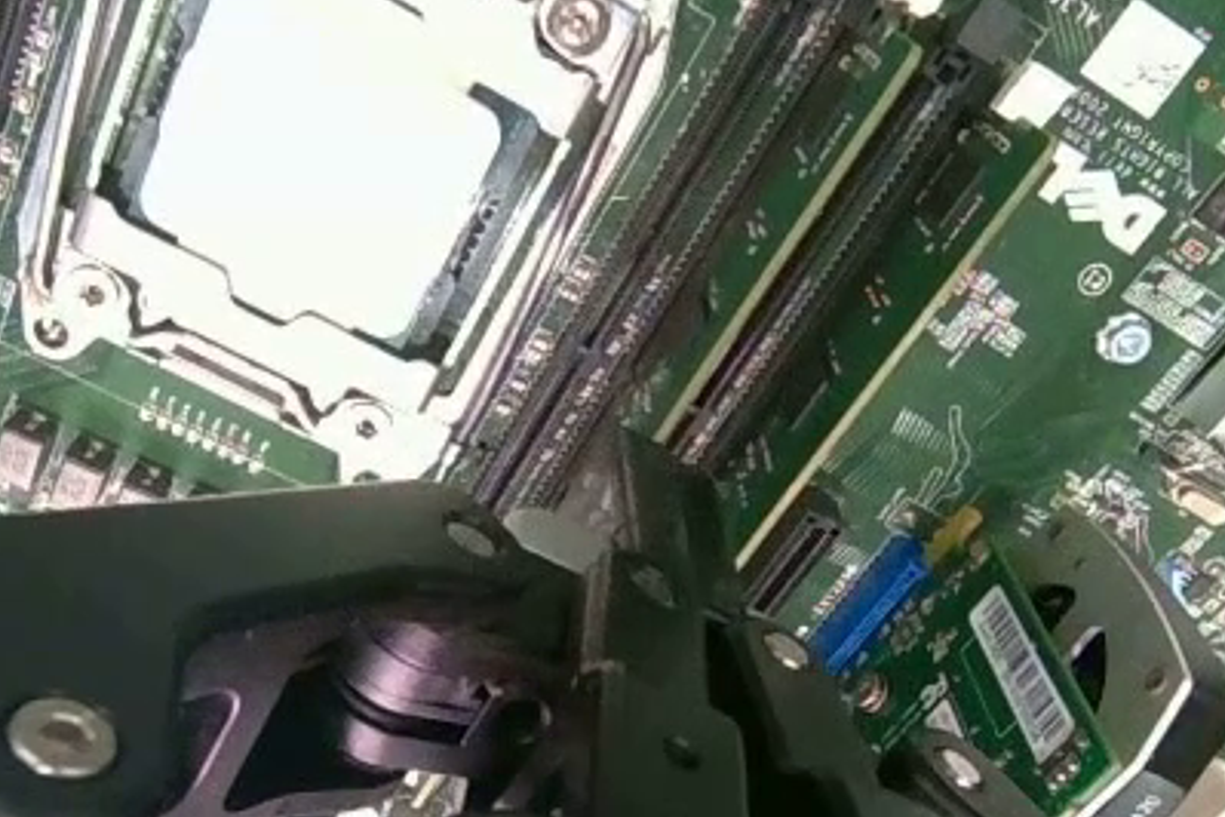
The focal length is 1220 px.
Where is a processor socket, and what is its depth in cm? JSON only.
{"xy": [369, 93], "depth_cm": 16.7}
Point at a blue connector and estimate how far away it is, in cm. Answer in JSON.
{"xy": [888, 578], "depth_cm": 20.6}
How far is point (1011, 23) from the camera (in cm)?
14.9
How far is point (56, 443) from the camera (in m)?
0.205
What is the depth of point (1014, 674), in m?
0.169
